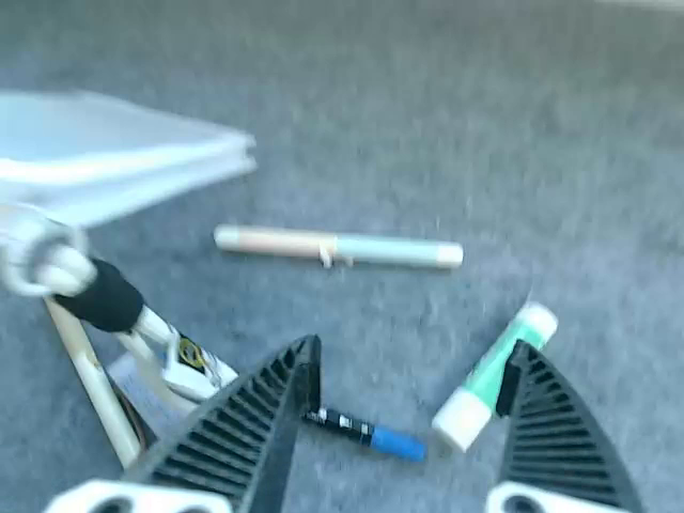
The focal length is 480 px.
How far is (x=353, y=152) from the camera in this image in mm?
323

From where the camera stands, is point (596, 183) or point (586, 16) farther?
point (586, 16)

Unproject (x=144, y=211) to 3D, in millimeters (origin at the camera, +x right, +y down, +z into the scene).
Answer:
(-131, -28, 301)

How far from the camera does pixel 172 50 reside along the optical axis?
377 mm

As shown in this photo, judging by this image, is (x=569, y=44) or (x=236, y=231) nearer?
(x=236, y=231)

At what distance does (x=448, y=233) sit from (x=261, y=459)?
0.725ft

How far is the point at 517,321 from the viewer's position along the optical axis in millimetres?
245

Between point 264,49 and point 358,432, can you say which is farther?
point 264,49

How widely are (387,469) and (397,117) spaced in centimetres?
22.7

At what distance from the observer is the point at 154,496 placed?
7.1 cm

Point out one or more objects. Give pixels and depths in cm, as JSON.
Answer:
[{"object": "blue marker", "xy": [366, 434], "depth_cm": 22.8}, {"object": "green glue stick", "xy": [490, 376], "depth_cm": 22.9}]

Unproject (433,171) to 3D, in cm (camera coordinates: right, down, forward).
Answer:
(5.1, -5.5, 31.2)

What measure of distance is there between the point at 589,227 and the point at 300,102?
211mm

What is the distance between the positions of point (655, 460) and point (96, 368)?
0.914 feet

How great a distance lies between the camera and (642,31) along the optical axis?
0.38 meters

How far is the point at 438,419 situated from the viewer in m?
0.23

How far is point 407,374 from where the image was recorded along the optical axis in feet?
0.82

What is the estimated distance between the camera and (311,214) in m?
0.30
